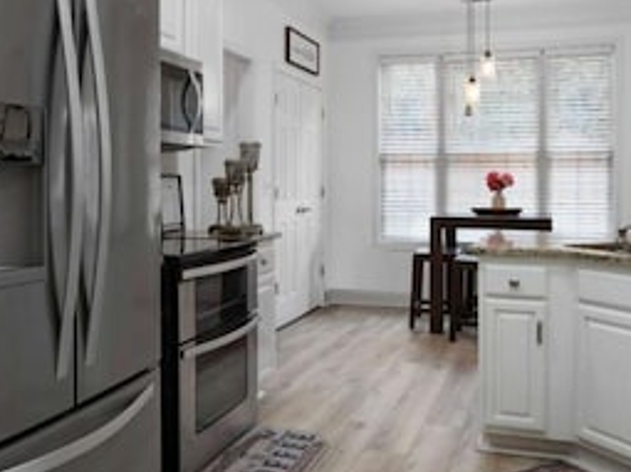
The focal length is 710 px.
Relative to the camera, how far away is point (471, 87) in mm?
5292

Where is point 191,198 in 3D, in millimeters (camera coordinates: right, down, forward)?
(-774, -244, 4459)

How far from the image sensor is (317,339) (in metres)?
5.44

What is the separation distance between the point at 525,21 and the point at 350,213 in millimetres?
2436

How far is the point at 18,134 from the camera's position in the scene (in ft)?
5.11

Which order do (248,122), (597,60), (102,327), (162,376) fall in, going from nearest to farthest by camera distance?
(102,327)
(162,376)
(248,122)
(597,60)

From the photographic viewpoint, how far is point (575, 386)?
301 cm

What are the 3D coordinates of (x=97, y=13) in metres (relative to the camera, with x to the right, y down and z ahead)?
(-0.55, -0.56, 1.76)

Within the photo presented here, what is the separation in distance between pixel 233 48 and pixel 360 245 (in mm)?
2692

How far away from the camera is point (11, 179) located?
5.13 ft

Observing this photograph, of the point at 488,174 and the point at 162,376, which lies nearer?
the point at 162,376

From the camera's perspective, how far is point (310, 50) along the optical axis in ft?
20.9

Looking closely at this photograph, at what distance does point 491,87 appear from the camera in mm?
6491

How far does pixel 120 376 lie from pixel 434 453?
1.74 m

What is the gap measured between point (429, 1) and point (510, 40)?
89 cm

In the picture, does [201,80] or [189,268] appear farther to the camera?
[201,80]

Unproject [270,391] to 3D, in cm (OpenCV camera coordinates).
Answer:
(-25, 88, 413)

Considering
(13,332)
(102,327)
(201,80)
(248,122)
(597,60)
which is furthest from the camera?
(597,60)

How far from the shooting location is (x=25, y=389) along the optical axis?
1607mm

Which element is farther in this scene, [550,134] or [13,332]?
[550,134]

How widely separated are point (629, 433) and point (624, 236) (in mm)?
981

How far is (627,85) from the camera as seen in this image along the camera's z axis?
20.1 feet

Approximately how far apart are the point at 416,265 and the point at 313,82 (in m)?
1.96
